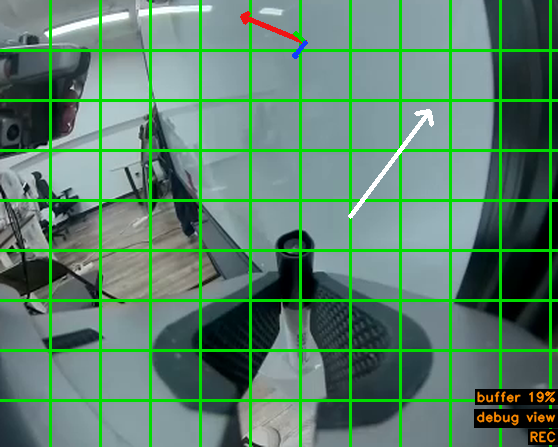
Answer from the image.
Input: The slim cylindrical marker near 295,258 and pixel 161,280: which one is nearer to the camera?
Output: The slim cylindrical marker near 295,258.
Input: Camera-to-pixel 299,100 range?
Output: 3.3 inches.
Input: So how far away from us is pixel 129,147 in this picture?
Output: 125.6 inches.
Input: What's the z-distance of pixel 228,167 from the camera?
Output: 8.7 inches.
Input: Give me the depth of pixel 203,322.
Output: 2.6 inches.
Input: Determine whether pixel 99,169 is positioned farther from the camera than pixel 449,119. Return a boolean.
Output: True
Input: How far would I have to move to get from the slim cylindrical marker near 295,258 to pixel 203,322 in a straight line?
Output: 1.9 inches.
